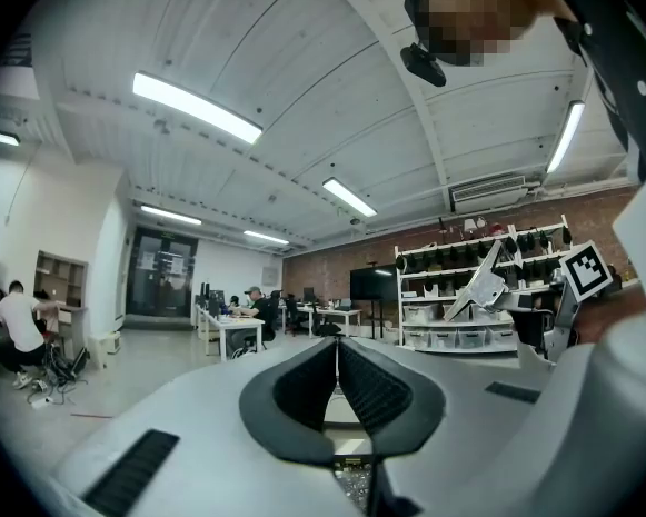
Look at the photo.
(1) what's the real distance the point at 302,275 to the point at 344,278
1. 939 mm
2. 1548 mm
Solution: 2
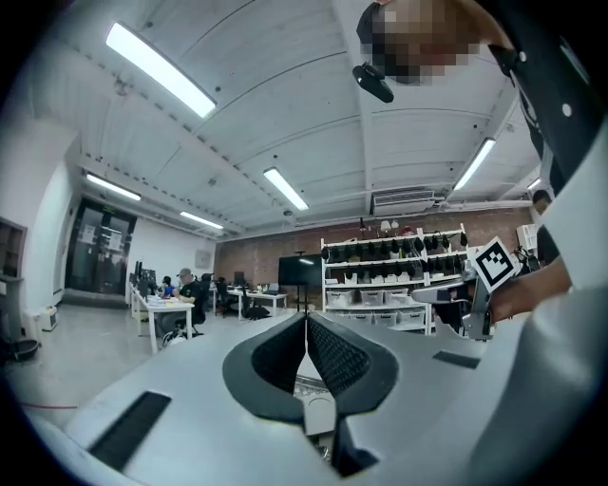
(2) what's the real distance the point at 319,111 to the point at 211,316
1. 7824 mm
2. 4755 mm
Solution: 2
